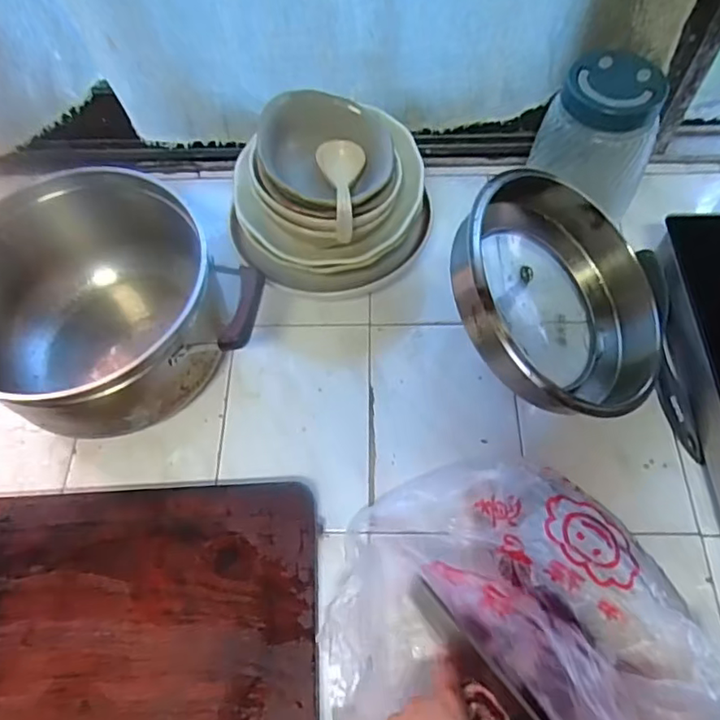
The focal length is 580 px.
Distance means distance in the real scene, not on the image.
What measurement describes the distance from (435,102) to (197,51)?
258 millimetres

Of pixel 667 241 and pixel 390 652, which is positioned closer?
pixel 390 652

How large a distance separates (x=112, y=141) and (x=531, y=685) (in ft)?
2.41

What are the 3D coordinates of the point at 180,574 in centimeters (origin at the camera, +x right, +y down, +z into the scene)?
(-15.5, 18.6, 49.9)

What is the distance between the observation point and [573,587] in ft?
1.48

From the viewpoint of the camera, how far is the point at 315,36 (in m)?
0.57

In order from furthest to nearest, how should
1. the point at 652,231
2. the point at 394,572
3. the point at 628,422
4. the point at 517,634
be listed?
the point at 652,231
the point at 628,422
the point at 394,572
the point at 517,634

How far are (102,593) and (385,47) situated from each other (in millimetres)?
578

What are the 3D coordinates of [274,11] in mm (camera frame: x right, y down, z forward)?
(-82, -333, 551)

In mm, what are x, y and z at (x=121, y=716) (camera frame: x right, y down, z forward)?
(-188, 280, 454)

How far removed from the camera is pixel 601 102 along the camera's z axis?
560mm

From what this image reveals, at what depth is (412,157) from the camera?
58.6 centimetres

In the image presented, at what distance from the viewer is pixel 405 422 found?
57.9cm

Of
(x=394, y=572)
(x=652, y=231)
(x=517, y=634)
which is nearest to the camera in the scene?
(x=517, y=634)

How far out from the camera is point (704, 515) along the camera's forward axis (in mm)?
523

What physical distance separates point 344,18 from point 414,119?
15.4 cm

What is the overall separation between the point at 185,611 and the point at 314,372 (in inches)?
10.06

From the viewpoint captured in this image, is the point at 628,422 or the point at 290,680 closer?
the point at 290,680

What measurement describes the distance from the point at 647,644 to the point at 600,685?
5.3cm

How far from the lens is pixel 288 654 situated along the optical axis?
1.534 ft

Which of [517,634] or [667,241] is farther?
[667,241]

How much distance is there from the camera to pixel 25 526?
1.712 feet

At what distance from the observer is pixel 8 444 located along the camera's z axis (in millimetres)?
584
